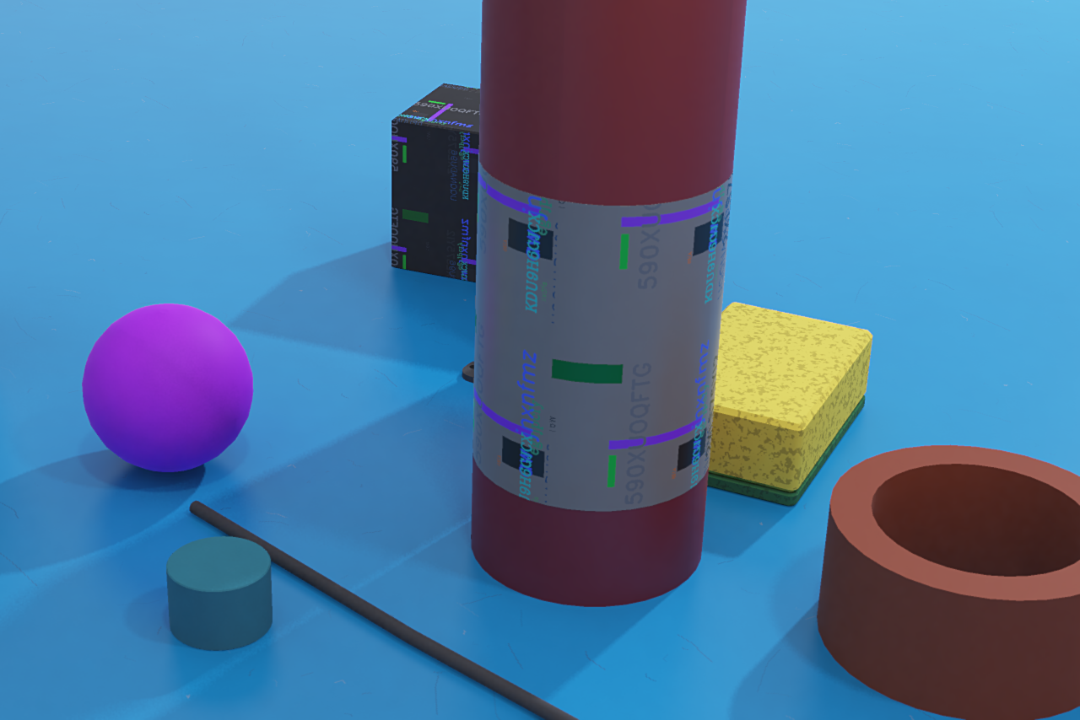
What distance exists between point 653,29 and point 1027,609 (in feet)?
0.72

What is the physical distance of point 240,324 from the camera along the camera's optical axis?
90.4 cm

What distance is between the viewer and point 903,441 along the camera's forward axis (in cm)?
82.1

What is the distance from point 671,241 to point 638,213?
1.7 cm

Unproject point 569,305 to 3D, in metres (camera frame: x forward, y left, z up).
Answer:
(0.649, -0.010, 0.018)

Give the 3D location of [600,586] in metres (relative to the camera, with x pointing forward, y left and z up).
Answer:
(0.696, -0.022, -0.081)

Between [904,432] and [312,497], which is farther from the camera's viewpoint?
[904,432]

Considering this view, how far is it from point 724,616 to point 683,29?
21.5 cm

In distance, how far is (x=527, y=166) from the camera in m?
0.64

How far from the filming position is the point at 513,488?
690mm

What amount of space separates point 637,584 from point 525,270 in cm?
12.8

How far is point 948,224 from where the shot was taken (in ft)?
3.43

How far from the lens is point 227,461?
78.6 cm

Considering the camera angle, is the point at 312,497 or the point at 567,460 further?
the point at 312,497

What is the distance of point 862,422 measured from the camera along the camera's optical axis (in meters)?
0.83

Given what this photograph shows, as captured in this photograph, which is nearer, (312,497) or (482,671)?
(482,671)

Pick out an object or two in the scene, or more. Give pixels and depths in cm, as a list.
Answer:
- sponge (782, 400): 77.1 cm

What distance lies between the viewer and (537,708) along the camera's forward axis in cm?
63.7
